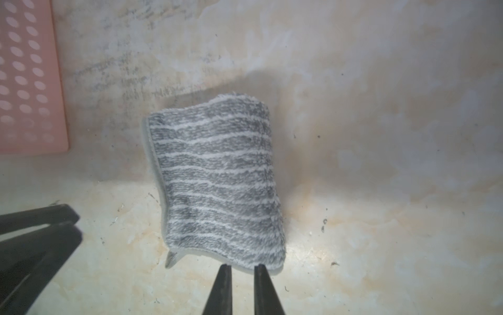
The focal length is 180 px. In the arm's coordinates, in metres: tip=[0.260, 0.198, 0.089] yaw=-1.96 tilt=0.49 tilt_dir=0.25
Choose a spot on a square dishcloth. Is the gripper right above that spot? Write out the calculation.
Square dishcloth: at (208, 147)
Going straight down, the gripper lands at: (264, 234)
Offset right in the image ≈ -0.045 m
Offset up in the image ≈ 0.058 m
Image right, in the arm's axes = (cos(yaw), sin(yaw)) = (cos(-1.96), sin(-1.96)) = (-0.379, -0.925)
Image up, in the arm's axes = (-sin(yaw), cos(yaw)) = (0.925, -0.379)
Move = offset right × image right + offset up × image up = -0.045 × (-0.379, -0.925) + 0.058 × (0.925, -0.379) = (0.071, 0.020) m
New position = tip + move = (0.260, 0.198) + (0.071, 0.020) = (0.331, 0.218) m
Length of the move = √(0.071² + 0.020²) = 0.074 m
Lined up (within 0.02 m)? 0.074 ≥ 0.02, so no
